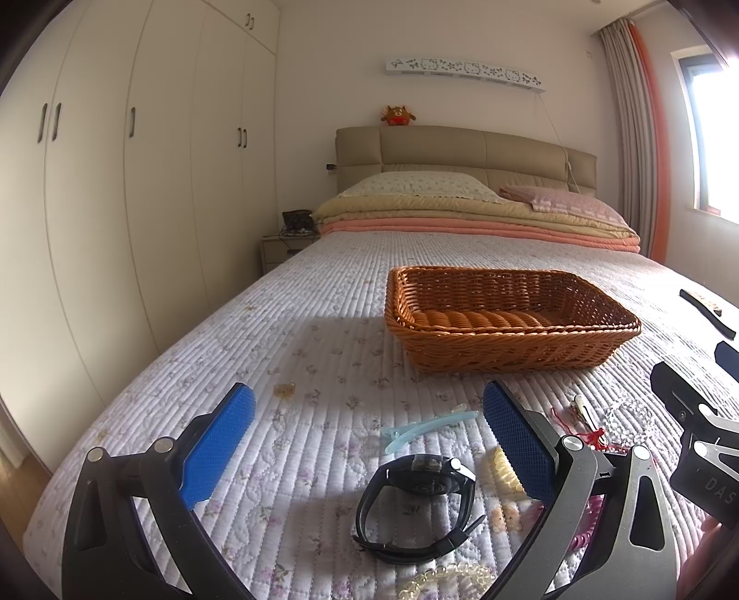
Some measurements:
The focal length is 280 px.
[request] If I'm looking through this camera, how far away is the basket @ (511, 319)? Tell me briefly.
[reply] Maybe 32cm.
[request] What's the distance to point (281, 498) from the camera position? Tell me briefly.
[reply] 14cm.
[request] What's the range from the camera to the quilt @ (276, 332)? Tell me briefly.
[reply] Close to 35cm.
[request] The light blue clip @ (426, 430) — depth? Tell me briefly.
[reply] Somewhere near 19cm.
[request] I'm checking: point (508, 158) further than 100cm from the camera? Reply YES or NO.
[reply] YES
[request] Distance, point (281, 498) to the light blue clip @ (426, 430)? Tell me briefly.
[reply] About 11cm.
